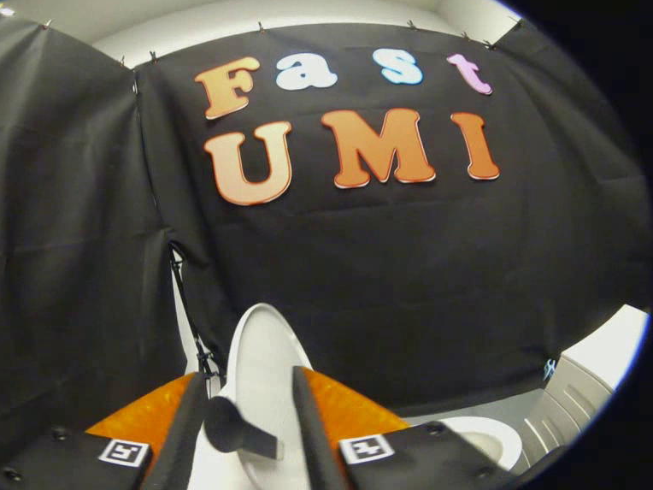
camera range to the black stand leg at (200, 345) = 1.082 metres.
camera proximity point (206, 162) vs point (93, 136) = Point (93, 136).
point (255, 163) z distance from camera = 0.931 metres.
measured depth of point (352, 197) = 0.937 metres.
point (229, 54) depth value = 0.891 metres.
point (302, 85) camera distance = 0.901 metres.
